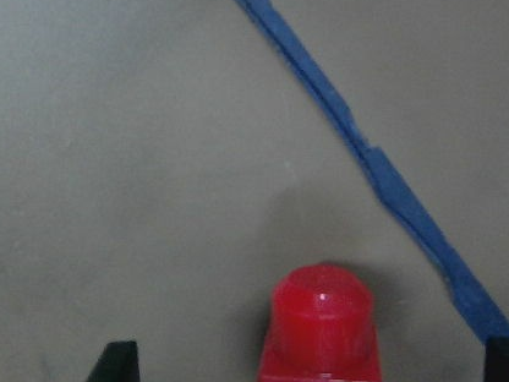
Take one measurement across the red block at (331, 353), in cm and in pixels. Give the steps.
Real size ~ 3.0 cm
Edge pixels: (263, 353), (377, 353)
Size in the image = 377 - 263 = 114 px
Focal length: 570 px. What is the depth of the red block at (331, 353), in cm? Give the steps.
Depth = focal length * real size / size in the image = 570 * 3.0 / 114 = 15.0 cm
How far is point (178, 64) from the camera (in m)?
0.156
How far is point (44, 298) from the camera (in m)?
0.178
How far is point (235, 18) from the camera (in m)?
0.152
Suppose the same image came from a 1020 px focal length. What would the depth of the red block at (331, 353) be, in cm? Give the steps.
Depth = focal length * real size / size in the image = 1020 * 3.0 / 114 = 26.8 cm
